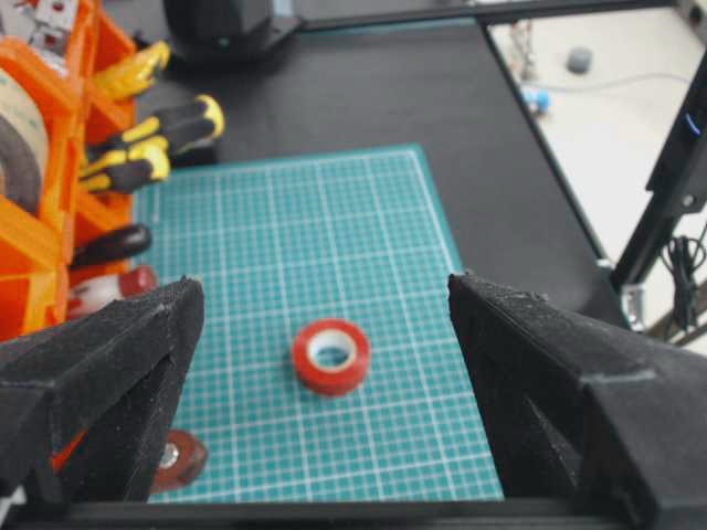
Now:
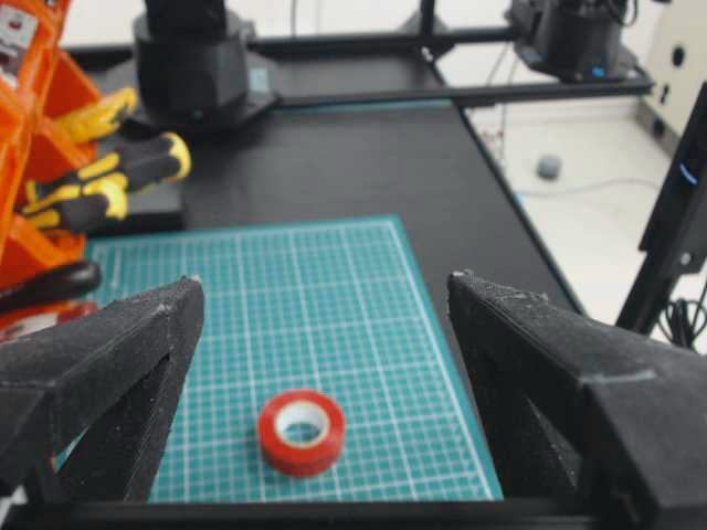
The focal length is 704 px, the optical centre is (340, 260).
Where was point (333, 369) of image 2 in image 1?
[358, 297]
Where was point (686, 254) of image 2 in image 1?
[689, 196]
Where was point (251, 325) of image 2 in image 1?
[283, 256]
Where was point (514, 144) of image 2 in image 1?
[543, 37]
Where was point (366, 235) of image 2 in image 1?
[389, 165]
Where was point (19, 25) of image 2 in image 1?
[61, 7]
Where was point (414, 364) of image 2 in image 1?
[433, 292]
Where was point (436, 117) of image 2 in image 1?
[461, 36]
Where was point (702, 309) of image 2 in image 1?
[701, 247]
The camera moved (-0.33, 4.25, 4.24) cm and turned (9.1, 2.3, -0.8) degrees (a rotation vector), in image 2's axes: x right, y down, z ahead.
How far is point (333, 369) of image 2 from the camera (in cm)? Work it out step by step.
Match in image 1: (358, 297)
Lens distortion: small
Without the rotation = (358, 297) rotated by (-9.1, -2.3, 0.8) degrees = (328, 411)
Parallax in y = 411 - 369 = 42 px
Pixels from centre = 411 - 260 = 151 px
Depth = (focal length · move down - pixels from centre · move ahead) / parallax = (704 · 4.25 - 151 · 4.24) / 42 = (2992 - 640.24) / 42 = 2351.76 / 42 = 56.0 cm
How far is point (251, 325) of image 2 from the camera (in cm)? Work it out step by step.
Match in image 1: (283, 256)
Lens distortion: small
Without the rotation = (283, 256) rotated by (-9.1, -2.3, 0.8) degrees = (253, 368)
Parallax in y = 368 - 325 = 43 px
Pixels from centre = 368 - 260 = 108 px
Depth = (focal length · move down - pixels from centre · move ahead) / parallax = (704 · 4.25 - 108 · 4.24) / 43 = (2992 - 457.92) / 43 = 2534.08 / 43 = 58.9 cm
